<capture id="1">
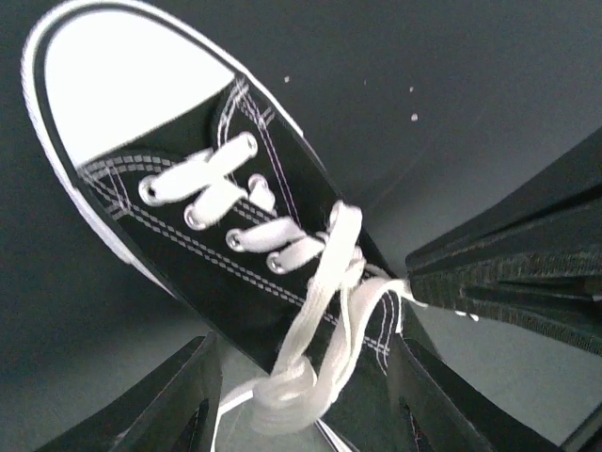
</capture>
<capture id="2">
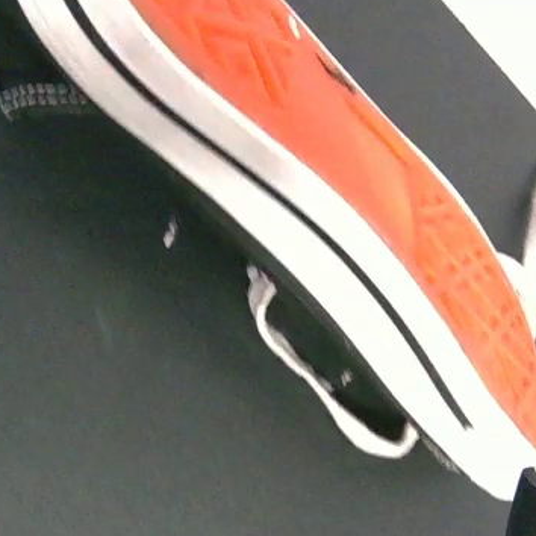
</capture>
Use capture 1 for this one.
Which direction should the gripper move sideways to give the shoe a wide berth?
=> right
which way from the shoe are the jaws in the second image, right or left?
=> right
